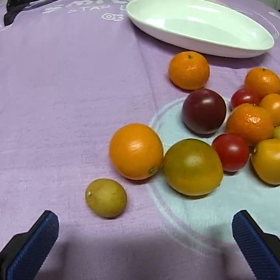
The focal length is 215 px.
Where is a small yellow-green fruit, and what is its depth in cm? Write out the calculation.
Location: (106, 198)
Edges: (86, 188), (125, 207)
Size in pixels = sqrt((125 - 86)^2 + (207 - 188)^2) = 43 px
Actual size: about 2.7 cm
Depth = focal length * actual size / size in pixels = 215 * 2.7 / 43 = 13.5 cm
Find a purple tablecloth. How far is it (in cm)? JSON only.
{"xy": [5, 104], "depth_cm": 19.0}
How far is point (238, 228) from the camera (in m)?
0.102
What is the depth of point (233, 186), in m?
0.155
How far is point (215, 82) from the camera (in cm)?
23.2
